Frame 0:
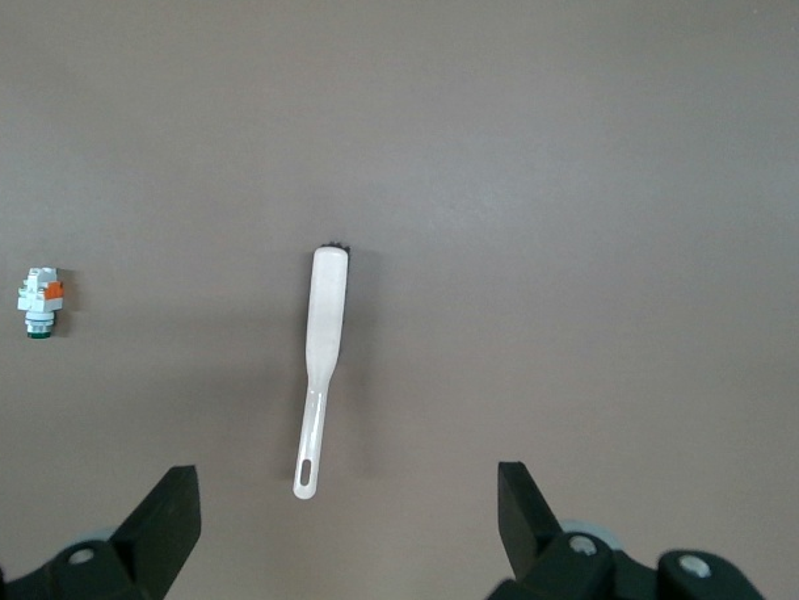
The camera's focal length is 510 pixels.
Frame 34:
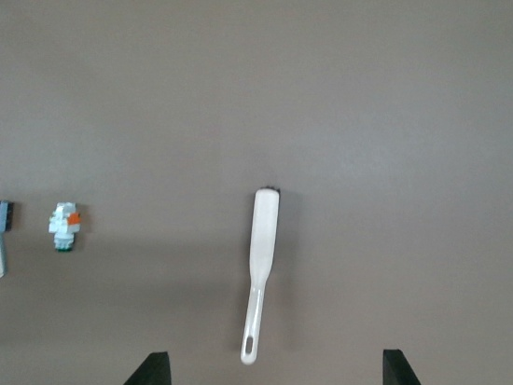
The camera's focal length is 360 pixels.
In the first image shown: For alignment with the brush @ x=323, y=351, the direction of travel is left.
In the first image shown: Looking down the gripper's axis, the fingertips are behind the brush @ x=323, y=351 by forty-one centimetres.
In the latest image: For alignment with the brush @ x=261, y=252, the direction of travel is left.
